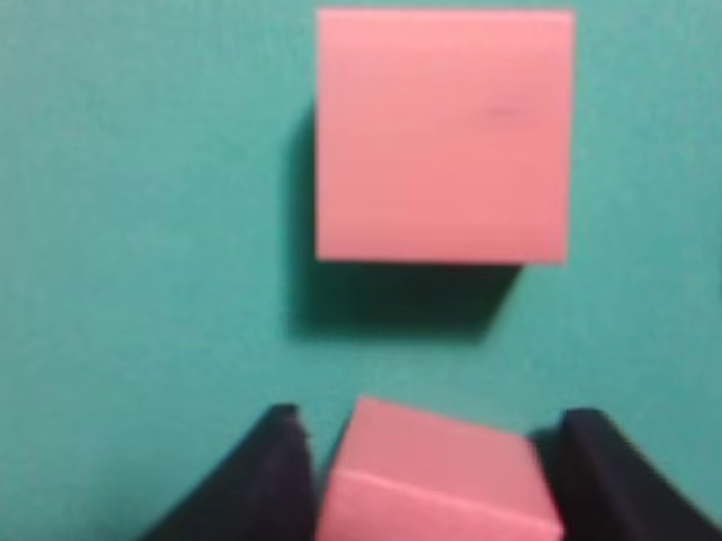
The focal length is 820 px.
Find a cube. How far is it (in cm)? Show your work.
Pixel: (445, 104)
Endpoints: (316, 134), (568, 138)
Apparent span = √((568 − 316)² + (138 − 134)²) = 252 px
True span ≈ 2.9 cm
Distance = focal length × true span ÷ apparent span = 820 × 2.9 ÷ 252 = 9.4 cm
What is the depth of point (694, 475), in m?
0.13
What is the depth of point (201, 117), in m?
0.13
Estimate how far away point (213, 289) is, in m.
0.13
